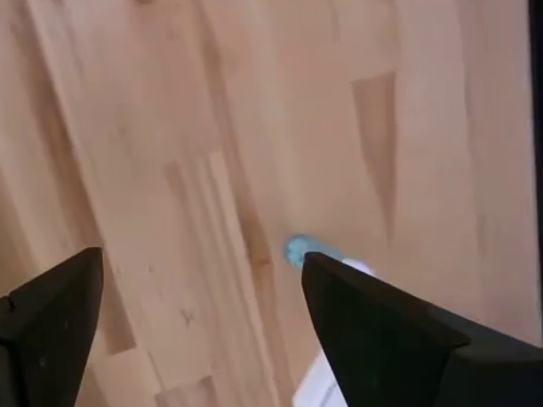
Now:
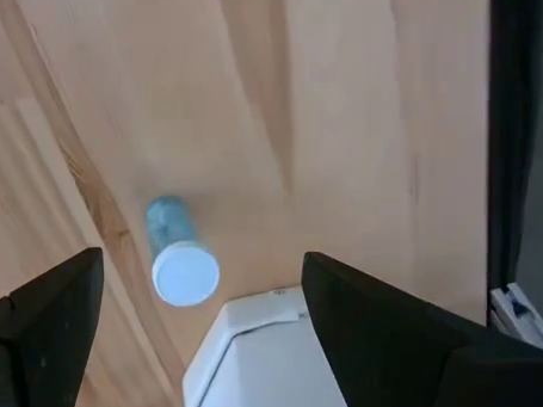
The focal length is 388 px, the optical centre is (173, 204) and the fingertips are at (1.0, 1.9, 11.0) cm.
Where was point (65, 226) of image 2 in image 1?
[224, 252]
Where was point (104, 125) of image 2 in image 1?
[265, 173]
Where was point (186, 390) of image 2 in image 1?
out of view
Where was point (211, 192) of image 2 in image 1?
[335, 232]
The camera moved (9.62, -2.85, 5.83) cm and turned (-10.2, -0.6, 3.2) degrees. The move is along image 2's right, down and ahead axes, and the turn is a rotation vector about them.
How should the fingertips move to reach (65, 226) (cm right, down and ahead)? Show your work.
In image 1: (224, 252)
Lens distortion: small
Without the rotation = (224, 252) rotated by (10.2, 0.6, -3.2) degrees = (229, 180)
Parallax in x = 229 − 65 = 164 px
Pixels from centre = 229 − 173 = 56 px
Depth = (focal length × move right − pixels from centre × move ahead) ÷ parallax = (388 × 9.62 − 56 × 5.83) ÷ 164 = (3732.56 − 326.48) ÷ 164 = 3406.08 ÷ 164 = 20.8 cm
Right of the camera = (x − centre x) × depth ÷ focal length = (65 − 173) × 20.8 ÷ 388 = -5.8 cm
Down from the camera = (y − centre y) × depth ÷ focal length = (226 − 204) × 20.8 ÷ 388 = 1.2 cm
From the fingertips = (right, down, depth) − fingertips = (-5.8, 1.2, 20.8) − (1.0, 1.9, 11.0) = (-6.8, -0.7, 9.8) cm
Between the fingers? no
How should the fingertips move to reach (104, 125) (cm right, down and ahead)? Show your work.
In image 1: (265, 173)
Lens distortion: small
Without the rotation = (265, 173) rotated by (10.2, 0.6, -3.2) degrees = (268, 96)
Parallax in x = 268 − 104 = 164 px
Pixels from centre = 268 − 173 = 95 px
Depth = (focal length × move right − pixels from centre × move ahead) ÷ parallax = (388 × 9.62 − 95 × 5.83) ÷ 164 = (3732.56 − 553.85) ÷ 164 = 3178.71 ÷ 164 = 19.4 cm
Right of the camera = (x − centre x) × depth ÷ focal length = (104 − 173) × 19.4 ÷ 388 = -3.4 cm
Down from the camera = (y − centre y) × depth ÷ focal length = (125 − 204) × 19.4 ÷ 388 = -3.9 cm
From the fingertips = (right, down, depth) − fingertips = (-3.4, -3.9, 19.4) − (1.0, 1.9, 11.0) = (-4.4, -5.8, 8.4) cm
Between the fingers? no
